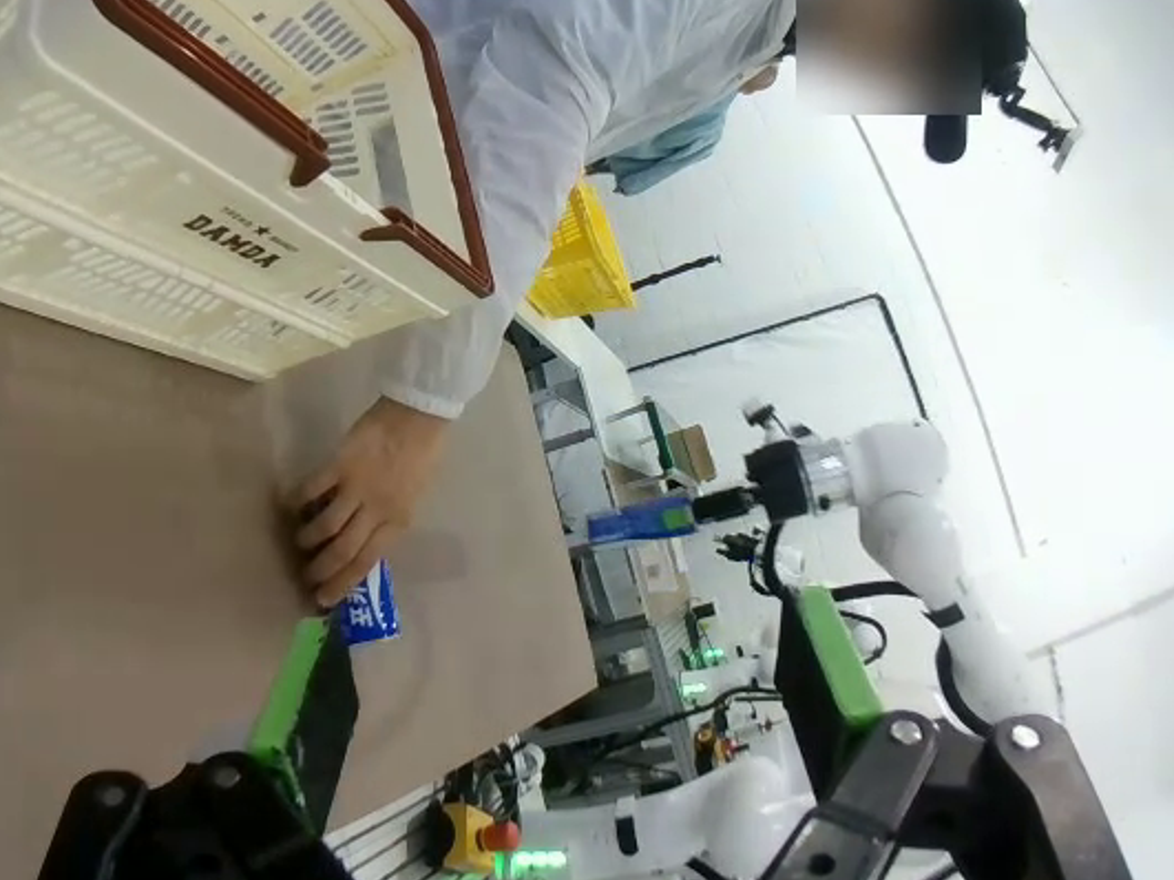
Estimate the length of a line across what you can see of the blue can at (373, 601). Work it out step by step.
Real span ≈ 4.4 cm
Edges: (339, 608), (394, 598)
Span in the image = √((394 − 339)² + (608 − 598)²) = 56 px
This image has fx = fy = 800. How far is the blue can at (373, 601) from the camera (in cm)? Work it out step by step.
Distance = focal length × real span ÷ span in the image = 800 × 4.4 ÷ 56 = 62.9 cm
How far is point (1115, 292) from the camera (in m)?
3.488
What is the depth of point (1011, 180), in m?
3.754
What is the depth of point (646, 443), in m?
3.357
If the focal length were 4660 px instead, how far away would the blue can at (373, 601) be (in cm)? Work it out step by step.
Distance = focal length × real span ÷ span in the image = 4660 × 4.4 ÷ 56 = 366.1 cm
